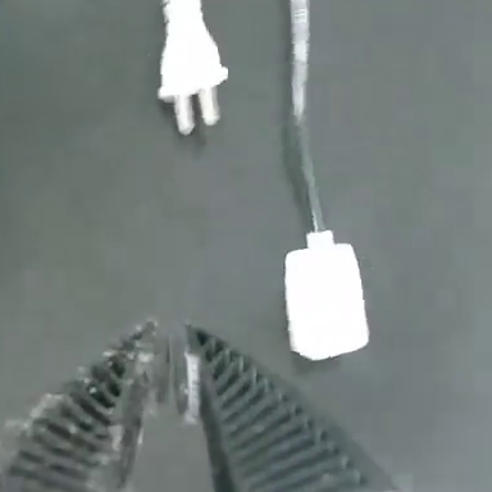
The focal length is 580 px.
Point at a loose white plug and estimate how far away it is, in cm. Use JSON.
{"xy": [191, 49], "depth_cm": 23.0}
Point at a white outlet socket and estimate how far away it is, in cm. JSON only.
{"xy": [327, 297], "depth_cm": 27.2}
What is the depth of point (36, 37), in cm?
21.8
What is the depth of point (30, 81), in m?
0.22
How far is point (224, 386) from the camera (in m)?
0.11
